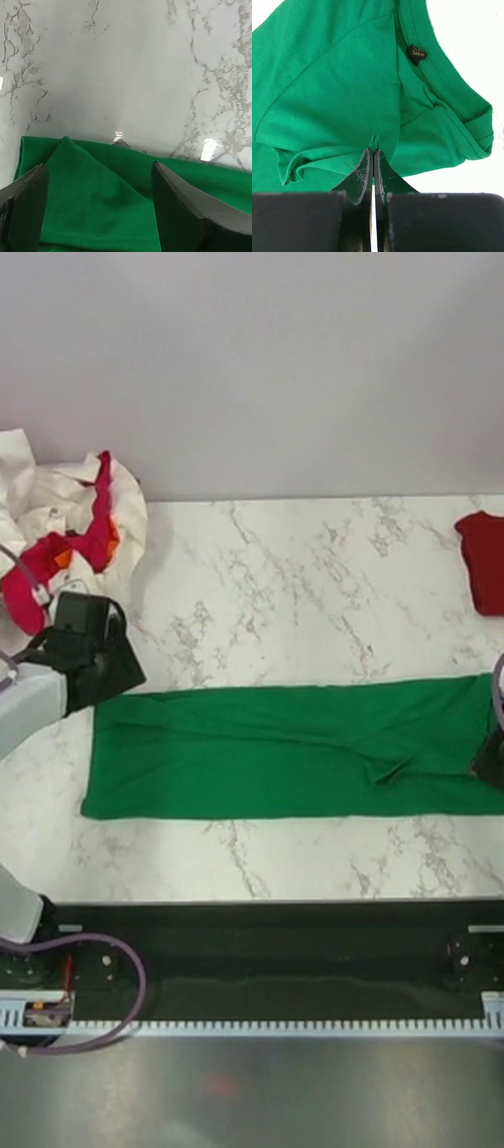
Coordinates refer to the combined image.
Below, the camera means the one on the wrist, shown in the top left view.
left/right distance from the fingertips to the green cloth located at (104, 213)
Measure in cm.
right by 0.4cm
